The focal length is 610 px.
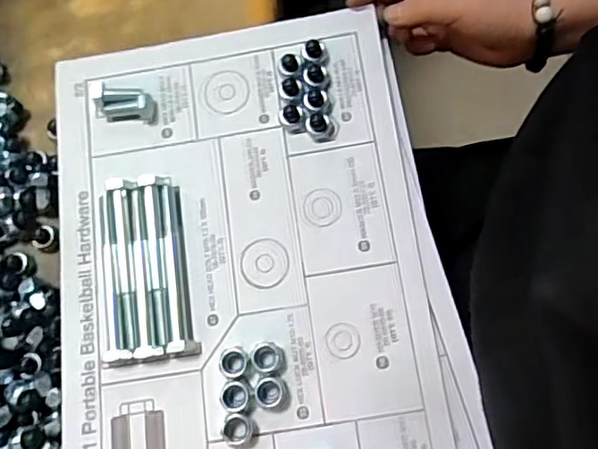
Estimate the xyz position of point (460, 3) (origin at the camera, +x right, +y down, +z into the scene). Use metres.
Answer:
(0.102, -0.139, 0.377)

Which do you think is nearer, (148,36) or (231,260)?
(231,260)

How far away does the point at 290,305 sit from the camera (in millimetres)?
374

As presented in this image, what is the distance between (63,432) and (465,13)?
0.351 metres

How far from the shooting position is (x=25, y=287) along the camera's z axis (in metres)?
0.396

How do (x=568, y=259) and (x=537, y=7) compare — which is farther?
(x=537, y=7)

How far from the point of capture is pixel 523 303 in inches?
10.14

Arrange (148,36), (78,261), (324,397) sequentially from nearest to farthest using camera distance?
(324,397) < (78,261) < (148,36)

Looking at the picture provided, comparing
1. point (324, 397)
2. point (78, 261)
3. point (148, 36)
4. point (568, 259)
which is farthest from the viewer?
point (148, 36)

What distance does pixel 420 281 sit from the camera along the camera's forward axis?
371 mm

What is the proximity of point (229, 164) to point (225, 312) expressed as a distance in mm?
97

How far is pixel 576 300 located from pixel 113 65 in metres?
0.339

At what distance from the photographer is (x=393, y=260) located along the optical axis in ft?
1.228

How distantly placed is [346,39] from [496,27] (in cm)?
9.7

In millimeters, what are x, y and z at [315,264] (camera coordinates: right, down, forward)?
(10, 25, 379)

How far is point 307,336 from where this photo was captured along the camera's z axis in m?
0.368

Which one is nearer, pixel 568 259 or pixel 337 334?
pixel 568 259

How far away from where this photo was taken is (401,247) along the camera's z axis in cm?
37.6

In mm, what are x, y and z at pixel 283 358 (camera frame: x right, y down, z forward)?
(-9, 79, 364)

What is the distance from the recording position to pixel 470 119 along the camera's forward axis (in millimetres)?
594

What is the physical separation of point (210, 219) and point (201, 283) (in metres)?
0.042

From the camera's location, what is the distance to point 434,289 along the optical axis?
370mm

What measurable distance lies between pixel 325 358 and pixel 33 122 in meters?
0.271
